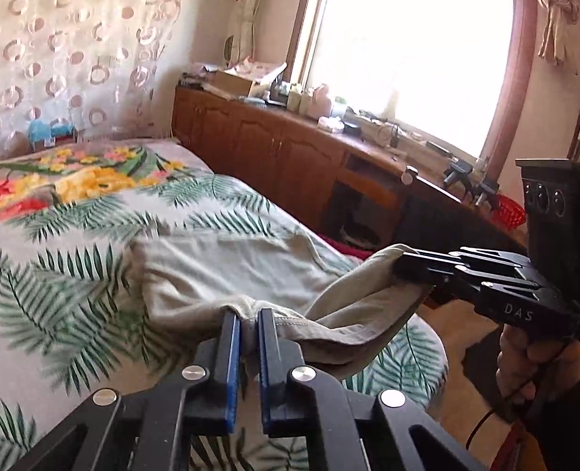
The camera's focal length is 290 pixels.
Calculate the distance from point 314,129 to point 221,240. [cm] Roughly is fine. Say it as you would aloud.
one hundred nineteen centimetres
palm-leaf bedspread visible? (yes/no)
yes
